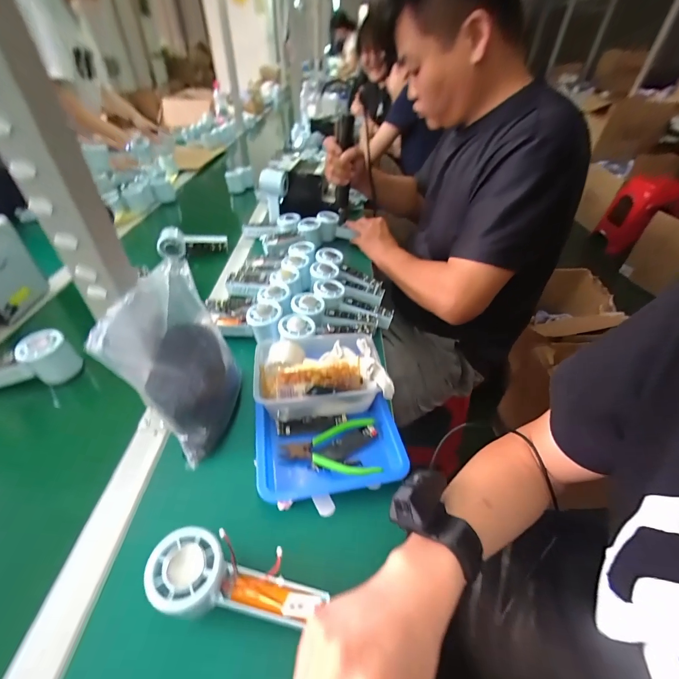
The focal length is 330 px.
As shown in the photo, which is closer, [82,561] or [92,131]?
[82,561]

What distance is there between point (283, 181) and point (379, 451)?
686mm

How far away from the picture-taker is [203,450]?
0.398 meters

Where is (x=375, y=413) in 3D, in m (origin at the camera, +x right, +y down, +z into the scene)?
(0.049, 0.101, 0.447)

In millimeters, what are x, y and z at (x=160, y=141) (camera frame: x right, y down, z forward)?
(-807, -894, 1490)

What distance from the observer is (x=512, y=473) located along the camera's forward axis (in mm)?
353

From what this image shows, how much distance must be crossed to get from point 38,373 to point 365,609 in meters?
0.529

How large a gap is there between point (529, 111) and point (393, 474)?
586 millimetres

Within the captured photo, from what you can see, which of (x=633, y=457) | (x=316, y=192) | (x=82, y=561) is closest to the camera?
(x=633, y=457)

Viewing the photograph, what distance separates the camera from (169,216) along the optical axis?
1042mm

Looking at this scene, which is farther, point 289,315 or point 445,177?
point 445,177

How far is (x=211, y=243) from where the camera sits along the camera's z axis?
0.788m

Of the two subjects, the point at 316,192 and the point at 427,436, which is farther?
the point at 427,436

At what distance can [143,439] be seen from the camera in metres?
0.425

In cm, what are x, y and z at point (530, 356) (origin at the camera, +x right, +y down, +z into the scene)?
(61.3, 5.5, 106.0)

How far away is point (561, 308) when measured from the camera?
59.55 inches

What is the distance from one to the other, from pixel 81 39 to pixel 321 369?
162.7cm

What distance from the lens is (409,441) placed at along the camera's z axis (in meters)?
1.043

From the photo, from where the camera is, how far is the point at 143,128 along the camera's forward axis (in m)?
1.440

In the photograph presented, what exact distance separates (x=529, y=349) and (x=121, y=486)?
3.633 feet

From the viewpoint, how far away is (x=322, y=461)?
0.391 meters

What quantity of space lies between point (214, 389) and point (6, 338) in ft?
1.461

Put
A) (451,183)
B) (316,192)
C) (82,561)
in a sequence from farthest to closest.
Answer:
(316,192) → (451,183) → (82,561)
